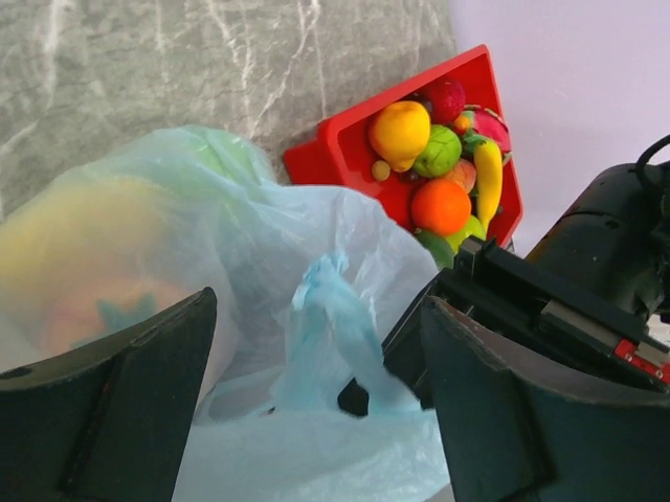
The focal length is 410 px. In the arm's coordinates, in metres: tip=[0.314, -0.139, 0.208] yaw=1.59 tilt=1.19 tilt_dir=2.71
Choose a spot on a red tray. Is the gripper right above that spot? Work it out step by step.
Red tray: pixel (338, 157)
Going straight down, the gripper lands at: (116, 298)
Offset right in the image ≈ 0.140 m
Offset up in the image ≈ 0.120 m
Image right, in the arm's axes = (cos(yaw), sin(yaw)) = (cos(1.59), sin(1.59)) = (-0.019, 1.000)
Image up, in the arm's axes = (-sin(yaw), cos(yaw)) = (-1.000, -0.019)
Move = offset right × image right + offset up × image up = 0.140 × (-0.019, 1.000) + 0.120 × (-1.000, -0.019) = (-0.123, 0.138) m
Target = tip + move = (0.314, -0.139) + (-0.123, 0.138) = (0.191, -0.001) m
Length of the move = √((-0.123)² + 0.138²) = 0.185 m
Lined up (within 0.02 m)? 0.185 ≥ 0.02, so no
